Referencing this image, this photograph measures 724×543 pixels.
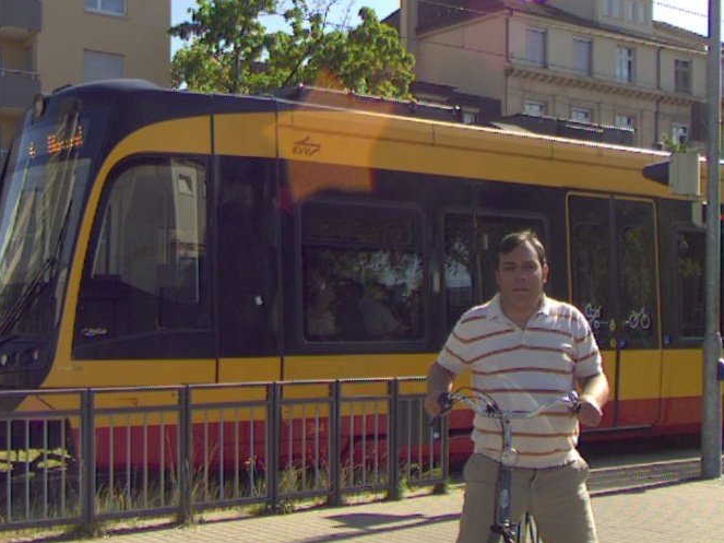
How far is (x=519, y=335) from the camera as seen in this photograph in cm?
422

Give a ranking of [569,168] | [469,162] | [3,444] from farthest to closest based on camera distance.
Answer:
1. [569,168]
2. [469,162]
3. [3,444]

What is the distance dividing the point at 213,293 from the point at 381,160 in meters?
2.26

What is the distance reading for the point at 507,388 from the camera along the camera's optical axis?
4.17 meters

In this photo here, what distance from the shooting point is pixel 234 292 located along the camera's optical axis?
901cm

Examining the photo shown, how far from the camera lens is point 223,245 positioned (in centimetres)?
893

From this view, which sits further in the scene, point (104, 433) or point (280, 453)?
point (280, 453)

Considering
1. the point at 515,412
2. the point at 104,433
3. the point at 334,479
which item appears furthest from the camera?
the point at 334,479

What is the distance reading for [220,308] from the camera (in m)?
8.80

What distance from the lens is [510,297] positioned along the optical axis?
431 cm

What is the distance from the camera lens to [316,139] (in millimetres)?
9436

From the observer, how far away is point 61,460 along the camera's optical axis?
308 inches

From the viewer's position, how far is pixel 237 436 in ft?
28.6

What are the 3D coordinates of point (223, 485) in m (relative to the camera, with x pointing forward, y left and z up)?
(8.86, 1.16, -1.71)

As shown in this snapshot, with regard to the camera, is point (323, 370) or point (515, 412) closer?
point (515, 412)

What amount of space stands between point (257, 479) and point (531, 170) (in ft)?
14.2

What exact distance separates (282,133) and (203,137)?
79cm

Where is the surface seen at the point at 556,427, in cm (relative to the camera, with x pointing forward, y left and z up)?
(424, -71, -57)

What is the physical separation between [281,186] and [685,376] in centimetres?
596

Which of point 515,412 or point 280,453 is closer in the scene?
point 515,412

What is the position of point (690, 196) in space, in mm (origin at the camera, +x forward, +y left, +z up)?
(10640, -2936, 659)

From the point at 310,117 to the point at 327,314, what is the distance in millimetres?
1648

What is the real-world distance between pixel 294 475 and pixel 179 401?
2.05m
